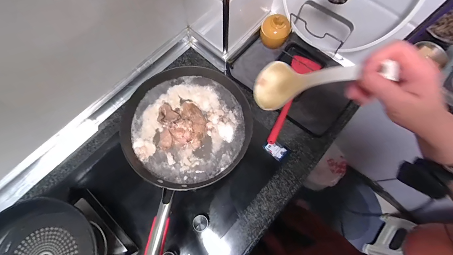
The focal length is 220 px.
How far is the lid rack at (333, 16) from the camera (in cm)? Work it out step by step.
Opposite edges: (300, 6), (347, 40)
Real size ≈ 15.2 cm
Apparent size = √((347 − 300)² + (40 − 6)²) = 58 px
Depth = focal length × real size ÷ apparent size = 220 × 15.2 ÷ 58 = 57.7 cm
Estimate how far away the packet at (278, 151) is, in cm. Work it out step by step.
Opposite edges: (266, 143), (283, 158)
Real size ≈ 6.8 cm
Apparent size = √((283 − 266)² + (158 − 143)²) = 23 px
Depth = focal length × real size ÷ apparent size = 220 × 6.8 ÷ 23 = 65.0 cm
